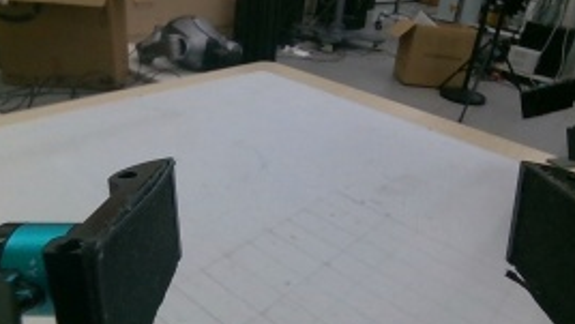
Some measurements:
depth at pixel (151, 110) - 48 cm.
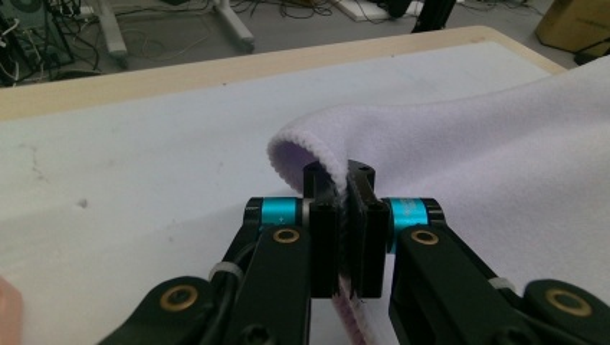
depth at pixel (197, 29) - 163 cm.
